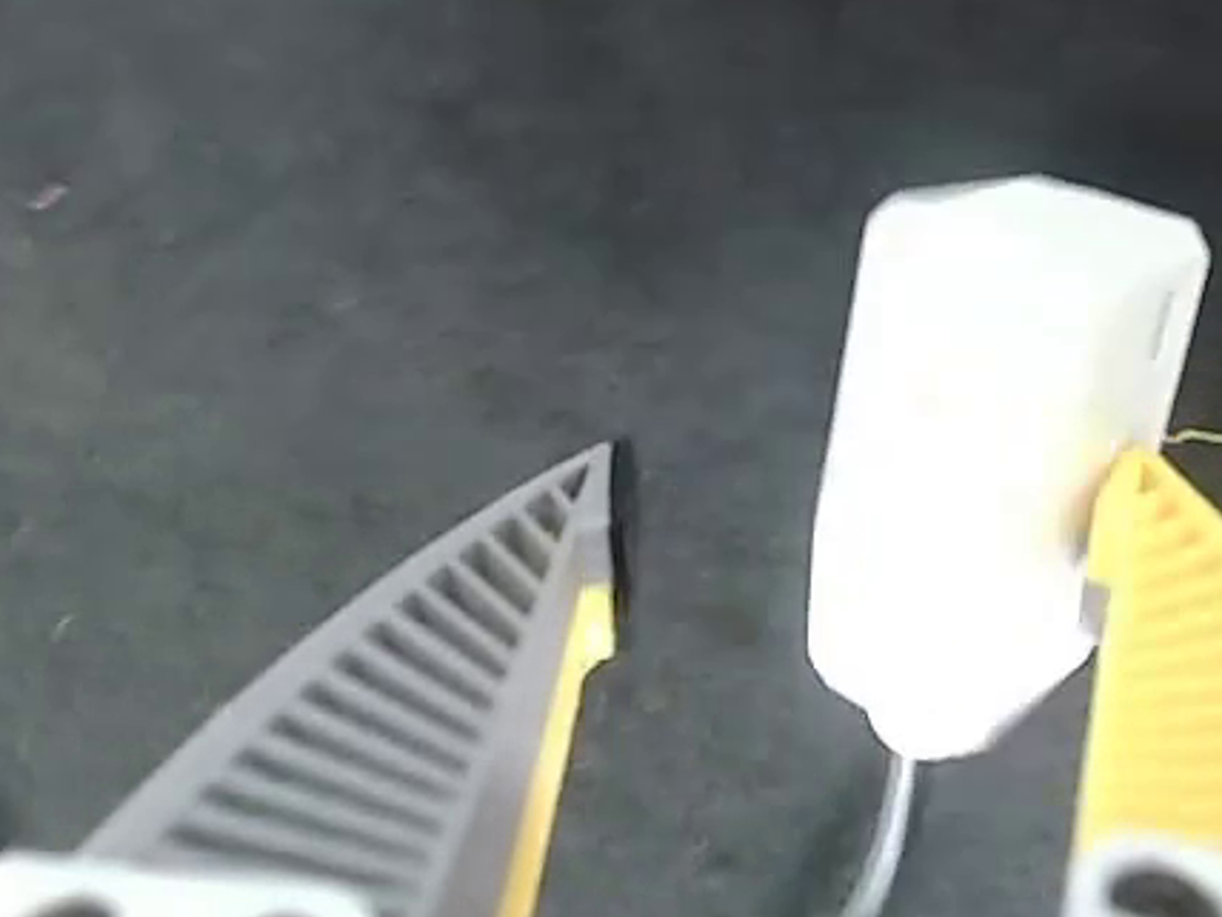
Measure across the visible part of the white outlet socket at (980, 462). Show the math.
Actual span: about 6.2 cm
Endpoints: (904, 756), (1054, 181)
Span in pixels = sqrt((1054 - 904)^2 + (756 - 181)^2) = 594 px
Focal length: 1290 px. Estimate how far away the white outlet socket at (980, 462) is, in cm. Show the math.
Distance from the camera = focal length * actual span / span in pixels = 1290 * 6.2 / 594 = 13.5 cm
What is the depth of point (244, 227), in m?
0.187
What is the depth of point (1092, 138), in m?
0.145
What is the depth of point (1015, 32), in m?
0.145
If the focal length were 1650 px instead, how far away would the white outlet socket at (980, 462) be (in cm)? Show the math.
Distance from the camera = focal length * actual span / span in pixels = 1650 * 6.2 / 594 = 17.2 cm
